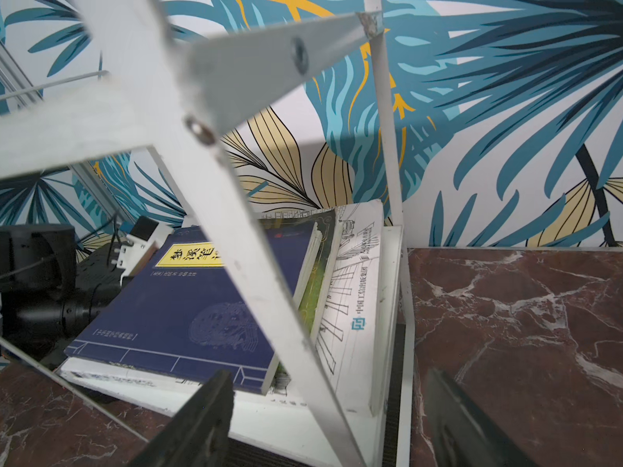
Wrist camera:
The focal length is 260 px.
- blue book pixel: (185, 309)
